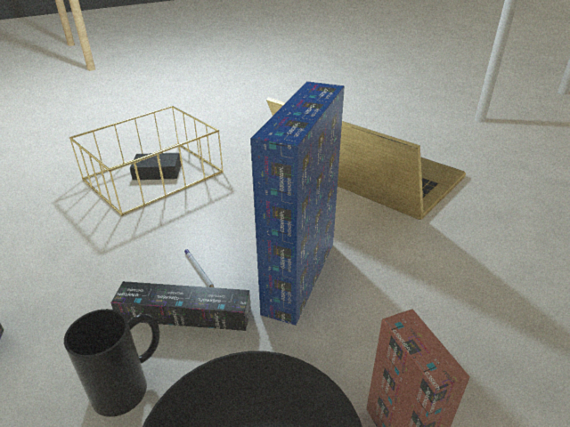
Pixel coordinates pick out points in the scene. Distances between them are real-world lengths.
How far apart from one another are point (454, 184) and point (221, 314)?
0.578m

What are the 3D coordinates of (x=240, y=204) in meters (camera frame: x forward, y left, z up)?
(0.901, 0.090, 0.019)

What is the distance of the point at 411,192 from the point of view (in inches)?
31.43

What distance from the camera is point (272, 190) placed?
52.5 centimetres

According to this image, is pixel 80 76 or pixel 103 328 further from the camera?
pixel 80 76

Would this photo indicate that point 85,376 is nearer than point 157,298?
Yes

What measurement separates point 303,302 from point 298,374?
5.19 inches

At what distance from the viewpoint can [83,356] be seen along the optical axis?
1.545 feet

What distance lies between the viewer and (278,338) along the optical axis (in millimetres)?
628

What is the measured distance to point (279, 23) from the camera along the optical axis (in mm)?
2147

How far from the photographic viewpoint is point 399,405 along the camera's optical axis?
0.454 metres

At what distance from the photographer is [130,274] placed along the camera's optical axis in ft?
2.416

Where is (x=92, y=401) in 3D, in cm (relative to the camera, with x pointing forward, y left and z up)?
(52.6, 22.6, -22.1)

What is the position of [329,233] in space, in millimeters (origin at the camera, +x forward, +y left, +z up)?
(745, -75, -33)

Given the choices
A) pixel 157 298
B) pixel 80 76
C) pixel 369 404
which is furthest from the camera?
pixel 80 76

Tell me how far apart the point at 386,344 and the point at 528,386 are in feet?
0.819

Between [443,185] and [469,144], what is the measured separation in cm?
24.5

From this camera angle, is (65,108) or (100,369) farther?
(65,108)

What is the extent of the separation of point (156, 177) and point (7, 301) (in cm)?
38.7

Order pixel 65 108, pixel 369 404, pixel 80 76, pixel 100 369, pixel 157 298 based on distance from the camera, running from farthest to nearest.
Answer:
pixel 80 76 > pixel 65 108 > pixel 157 298 > pixel 369 404 > pixel 100 369

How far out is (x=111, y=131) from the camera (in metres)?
1.183

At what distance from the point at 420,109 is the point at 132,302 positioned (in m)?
0.984

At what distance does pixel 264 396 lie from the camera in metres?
0.552
